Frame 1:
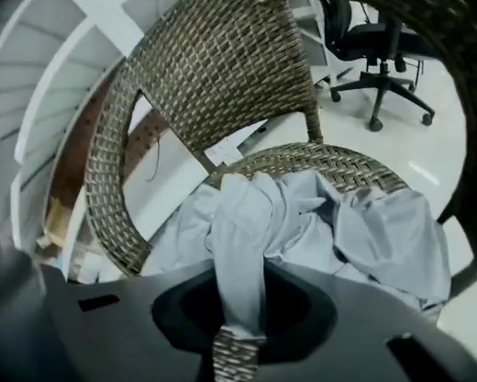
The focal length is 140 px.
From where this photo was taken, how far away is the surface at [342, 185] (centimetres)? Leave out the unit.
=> 15
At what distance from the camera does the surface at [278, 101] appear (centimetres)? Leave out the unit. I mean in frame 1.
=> 19
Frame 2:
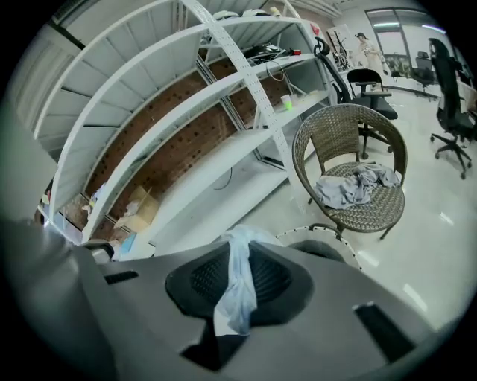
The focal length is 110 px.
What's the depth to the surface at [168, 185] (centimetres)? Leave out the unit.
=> 118
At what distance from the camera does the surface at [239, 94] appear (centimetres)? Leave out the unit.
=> 109
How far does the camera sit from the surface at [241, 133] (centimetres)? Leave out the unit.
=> 105
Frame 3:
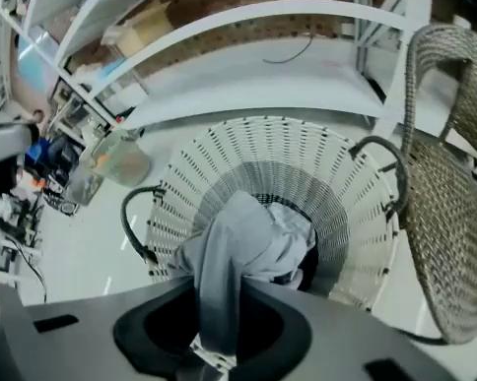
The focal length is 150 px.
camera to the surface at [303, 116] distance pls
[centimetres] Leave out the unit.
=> 84
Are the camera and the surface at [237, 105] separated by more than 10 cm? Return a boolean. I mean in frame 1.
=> True
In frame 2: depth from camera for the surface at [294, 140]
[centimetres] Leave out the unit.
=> 45
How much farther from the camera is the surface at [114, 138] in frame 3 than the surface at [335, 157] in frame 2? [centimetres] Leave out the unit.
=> 31
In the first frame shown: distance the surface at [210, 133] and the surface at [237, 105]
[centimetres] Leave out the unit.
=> 7
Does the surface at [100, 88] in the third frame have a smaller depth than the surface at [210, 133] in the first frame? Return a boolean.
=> False
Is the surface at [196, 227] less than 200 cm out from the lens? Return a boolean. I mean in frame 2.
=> True
